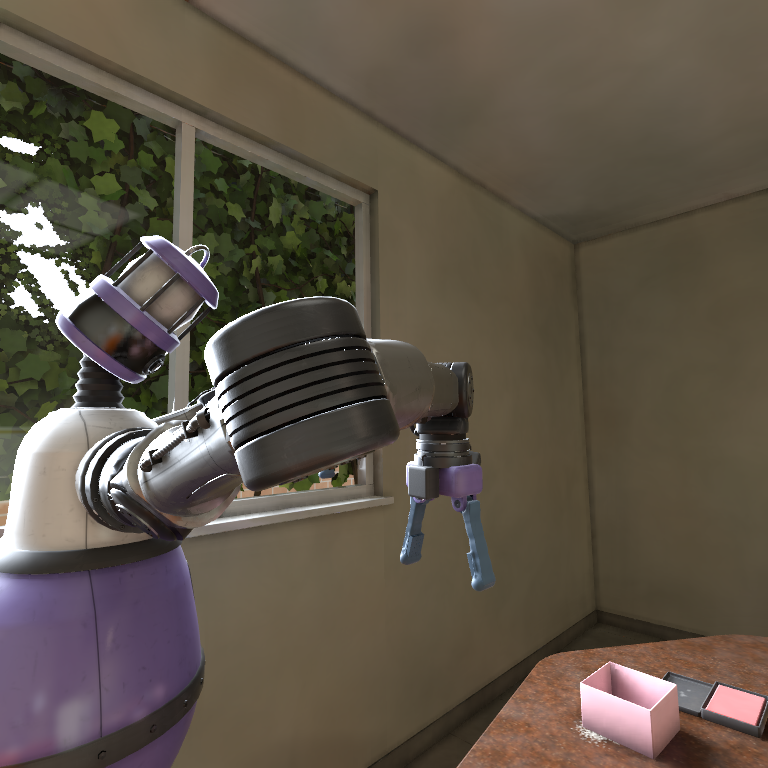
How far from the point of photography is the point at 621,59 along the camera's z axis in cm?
166.9

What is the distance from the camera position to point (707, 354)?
8.962 ft

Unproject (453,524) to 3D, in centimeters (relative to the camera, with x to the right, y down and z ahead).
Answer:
(30.6, 61.8, 210.9)

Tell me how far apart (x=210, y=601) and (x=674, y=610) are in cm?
269.3

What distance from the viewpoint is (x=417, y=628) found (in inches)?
74.45

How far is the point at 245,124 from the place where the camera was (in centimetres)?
152.6

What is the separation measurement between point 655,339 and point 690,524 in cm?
109.4

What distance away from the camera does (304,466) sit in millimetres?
234

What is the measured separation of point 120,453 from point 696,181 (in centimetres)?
297.5

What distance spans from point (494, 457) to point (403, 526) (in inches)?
28.26

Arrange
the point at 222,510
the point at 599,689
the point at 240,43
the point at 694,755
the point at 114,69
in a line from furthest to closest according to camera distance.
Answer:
the point at 240,43 > the point at 114,69 > the point at 599,689 > the point at 694,755 > the point at 222,510

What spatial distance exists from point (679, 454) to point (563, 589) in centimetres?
103.8

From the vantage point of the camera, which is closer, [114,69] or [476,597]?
[114,69]

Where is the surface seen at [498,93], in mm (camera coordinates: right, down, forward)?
(436, -1106, 1826)

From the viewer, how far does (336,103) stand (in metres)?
1.819

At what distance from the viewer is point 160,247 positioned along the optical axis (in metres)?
0.690

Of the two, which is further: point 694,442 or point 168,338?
point 694,442

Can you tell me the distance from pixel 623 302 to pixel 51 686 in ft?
10.802

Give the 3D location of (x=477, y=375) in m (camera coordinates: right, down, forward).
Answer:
(0.457, -0.042, 2.341)

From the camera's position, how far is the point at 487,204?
100.23 inches

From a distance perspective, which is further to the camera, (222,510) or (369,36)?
(369,36)

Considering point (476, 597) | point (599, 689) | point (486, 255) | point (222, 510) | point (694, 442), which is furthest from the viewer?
point (694, 442)

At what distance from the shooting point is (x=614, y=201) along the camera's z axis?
2707 mm
